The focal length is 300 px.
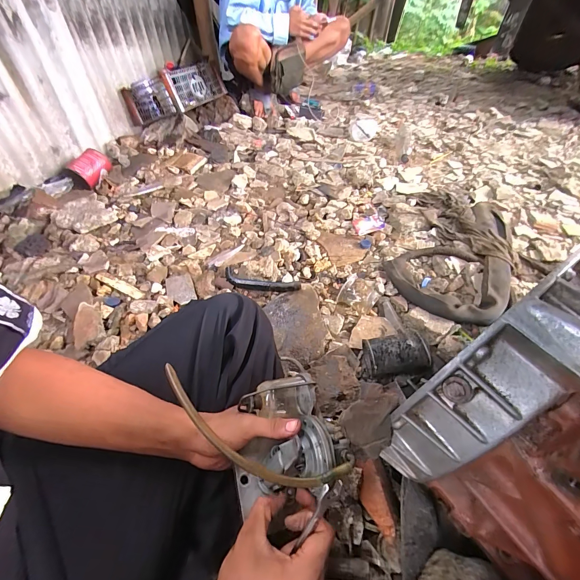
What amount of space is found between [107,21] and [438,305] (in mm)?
1486

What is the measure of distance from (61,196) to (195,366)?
3.251 feet

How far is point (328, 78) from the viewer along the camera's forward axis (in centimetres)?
209.1

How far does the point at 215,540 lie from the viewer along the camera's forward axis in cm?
37.6

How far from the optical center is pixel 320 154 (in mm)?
1308

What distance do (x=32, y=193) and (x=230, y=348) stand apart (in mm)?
1058

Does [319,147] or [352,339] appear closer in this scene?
[352,339]

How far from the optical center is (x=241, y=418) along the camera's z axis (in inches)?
13.96

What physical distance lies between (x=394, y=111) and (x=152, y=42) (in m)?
1.231

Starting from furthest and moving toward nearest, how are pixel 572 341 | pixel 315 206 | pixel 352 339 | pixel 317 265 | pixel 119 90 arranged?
pixel 119 90 → pixel 315 206 → pixel 317 265 → pixel 352 339 → pixel 572 341

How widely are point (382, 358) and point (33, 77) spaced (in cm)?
130.1

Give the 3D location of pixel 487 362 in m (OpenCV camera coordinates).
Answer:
(0.170, 0.062, 0.257)

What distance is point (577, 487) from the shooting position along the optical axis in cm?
21.7

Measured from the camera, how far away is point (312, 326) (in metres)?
0.712

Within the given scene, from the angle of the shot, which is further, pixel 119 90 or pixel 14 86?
pixel 119 90

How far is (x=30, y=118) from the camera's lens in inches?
37.83

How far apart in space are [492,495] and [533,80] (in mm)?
2743

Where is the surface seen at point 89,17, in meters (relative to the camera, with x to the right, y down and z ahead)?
(-0.689, -0.939, 1.043)

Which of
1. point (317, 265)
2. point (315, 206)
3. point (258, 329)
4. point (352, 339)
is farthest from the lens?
point (315, 206)

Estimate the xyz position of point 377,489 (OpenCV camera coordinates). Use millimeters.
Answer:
(139, 315, 480)

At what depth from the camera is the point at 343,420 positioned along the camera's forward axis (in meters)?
0.345

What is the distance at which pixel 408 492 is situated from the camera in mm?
451

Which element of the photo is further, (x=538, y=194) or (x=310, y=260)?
(x=538, y=194)
